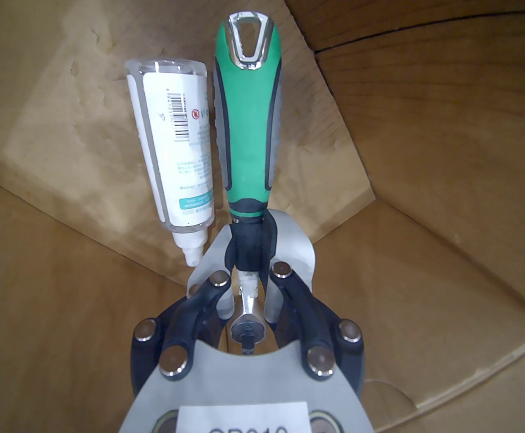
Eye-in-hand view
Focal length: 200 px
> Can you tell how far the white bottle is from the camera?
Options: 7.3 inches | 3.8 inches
3.8 inches
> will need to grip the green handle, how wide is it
1.1 inches.
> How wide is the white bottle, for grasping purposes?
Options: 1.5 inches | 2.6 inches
1.5 inches
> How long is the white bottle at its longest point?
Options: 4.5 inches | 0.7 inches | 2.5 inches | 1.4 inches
4.5 inches
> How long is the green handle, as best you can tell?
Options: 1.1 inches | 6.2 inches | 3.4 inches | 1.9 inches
3.4 inches
